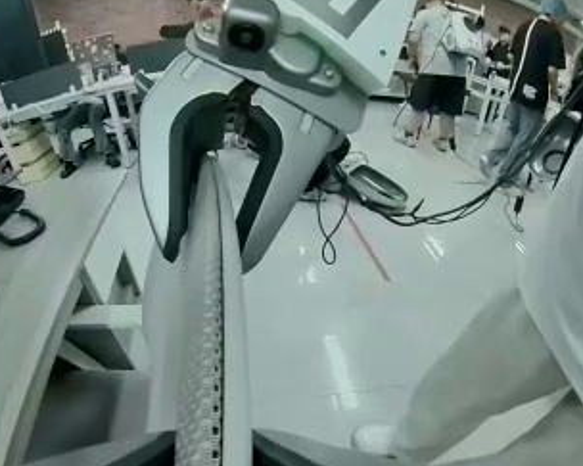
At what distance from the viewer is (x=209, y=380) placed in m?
0.089

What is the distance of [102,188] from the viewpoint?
547 millimetres

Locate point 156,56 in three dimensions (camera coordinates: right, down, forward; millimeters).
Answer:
(-990, -1468, 2024)

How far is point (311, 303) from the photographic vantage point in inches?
50.80

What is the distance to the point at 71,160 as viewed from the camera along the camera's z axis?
7.963 ft

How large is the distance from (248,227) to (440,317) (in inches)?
55.40

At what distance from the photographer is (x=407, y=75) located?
11.974 feet

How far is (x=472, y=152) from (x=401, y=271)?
8.378 ft

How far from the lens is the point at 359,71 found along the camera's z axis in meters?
0.145

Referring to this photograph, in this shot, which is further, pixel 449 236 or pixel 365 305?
pixel 449 236

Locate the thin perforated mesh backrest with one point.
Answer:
(200, 353)

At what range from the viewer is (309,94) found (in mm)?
156

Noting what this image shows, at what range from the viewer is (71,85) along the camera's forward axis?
190.8 centimetres

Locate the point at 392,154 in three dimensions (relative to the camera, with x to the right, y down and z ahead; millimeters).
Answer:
(995, -776, 2904)

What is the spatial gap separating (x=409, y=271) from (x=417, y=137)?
238.9 centimetres

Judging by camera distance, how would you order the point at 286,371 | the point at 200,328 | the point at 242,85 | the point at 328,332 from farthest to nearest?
the point at 328,332 > the point at 286,371 > the point at 242,85 > the point at 200,328

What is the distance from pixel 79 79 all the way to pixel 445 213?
3.025 metres

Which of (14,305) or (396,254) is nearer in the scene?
(14,305)
